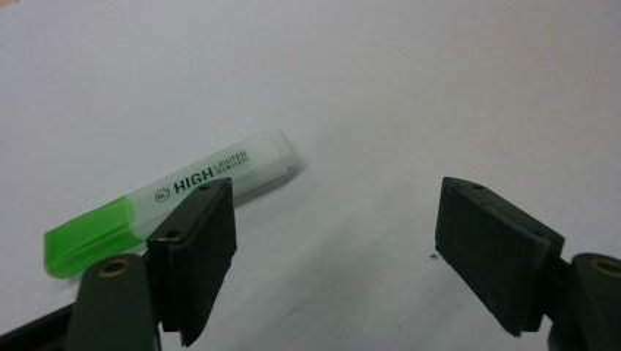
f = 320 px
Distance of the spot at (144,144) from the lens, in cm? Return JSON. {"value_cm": 18.7}
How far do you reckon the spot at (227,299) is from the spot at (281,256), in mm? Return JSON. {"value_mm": 29}
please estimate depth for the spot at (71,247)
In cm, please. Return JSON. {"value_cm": 14.6}
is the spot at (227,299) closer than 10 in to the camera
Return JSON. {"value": true}
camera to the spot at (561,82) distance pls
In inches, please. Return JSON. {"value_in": 6.9}
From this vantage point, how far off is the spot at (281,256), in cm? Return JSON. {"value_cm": 14.3}
